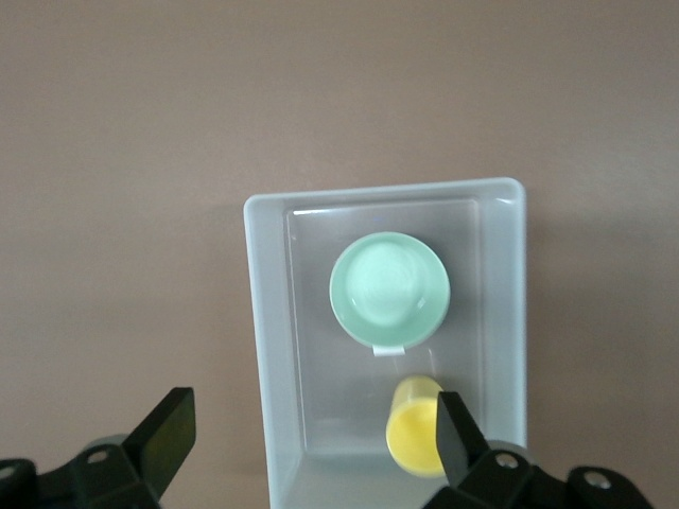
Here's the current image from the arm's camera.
Prompt: What is the depth value of the spot at [121, 286]?
(A) 2.3 inches
(B) 4.6 inches
(C) 19.4 inches
(D) 9.5 inches
Response: C

Prompt: What is the depth value of the spot at [163, 376]?
(A) 19.7 inches
(B) 11.1 inches
Response: A

Prompt: Less than 9 inches between the lens and the spot at [388, 151]?
(A) No
(B) Yes
Response: A

Prompt: i need the depth for the spot at [189, 16]
(A) 10.5 inches
(B) 17.8 inches
(C) 30.0 inches
Response: B

Prompt: Camera distance of the spot at [533, 407]?
(A) 60.5 inches
(B) 33.2 inches
(C) 18.2 inches
(D) 110.1 inches
Response: C

Prompt: distance from camera to the spot at [624, 340]?
(A) 17.5 inches
(B) 2.0 inches
(C) 4.1 inches
(D) 8.5 inches
Response: A

